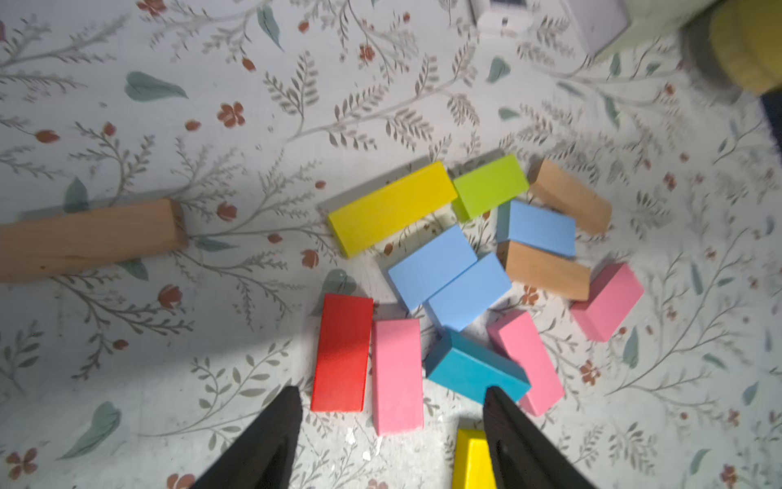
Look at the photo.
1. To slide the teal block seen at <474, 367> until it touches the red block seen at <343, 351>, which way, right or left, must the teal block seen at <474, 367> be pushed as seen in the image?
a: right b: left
b
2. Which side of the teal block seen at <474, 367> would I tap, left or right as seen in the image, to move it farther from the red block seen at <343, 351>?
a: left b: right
a
